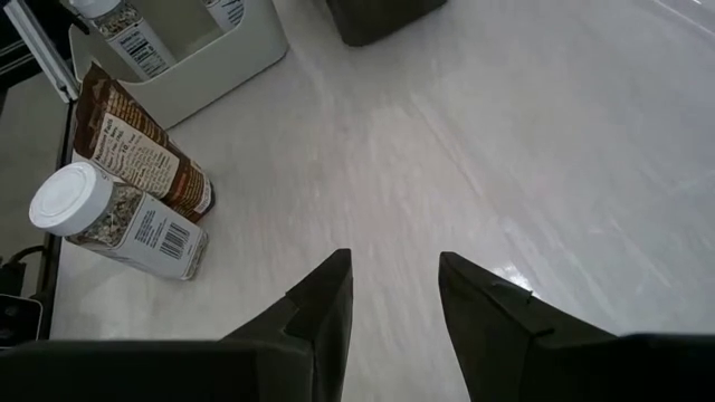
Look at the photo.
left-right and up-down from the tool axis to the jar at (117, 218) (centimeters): left: 16.1 / down: 3.1
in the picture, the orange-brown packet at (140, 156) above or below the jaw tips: above
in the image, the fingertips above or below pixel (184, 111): below
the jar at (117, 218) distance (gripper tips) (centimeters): 19.6
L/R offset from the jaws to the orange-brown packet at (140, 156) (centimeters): left: 17.0
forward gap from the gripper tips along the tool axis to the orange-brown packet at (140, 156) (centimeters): 15.5
